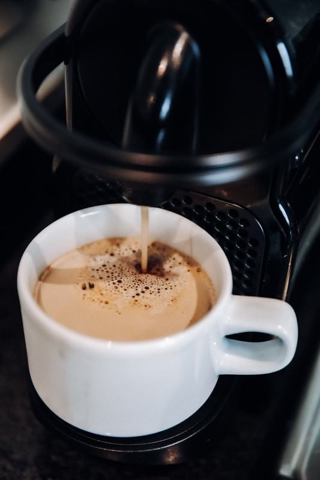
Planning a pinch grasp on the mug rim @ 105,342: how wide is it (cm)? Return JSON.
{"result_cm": 8}
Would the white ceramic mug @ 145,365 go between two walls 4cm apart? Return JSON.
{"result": false}
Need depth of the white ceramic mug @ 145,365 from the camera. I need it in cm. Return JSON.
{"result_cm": 36}
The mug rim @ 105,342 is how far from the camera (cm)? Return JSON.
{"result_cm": 35}
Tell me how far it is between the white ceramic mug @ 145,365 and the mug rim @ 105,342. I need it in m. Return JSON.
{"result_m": 0.02}
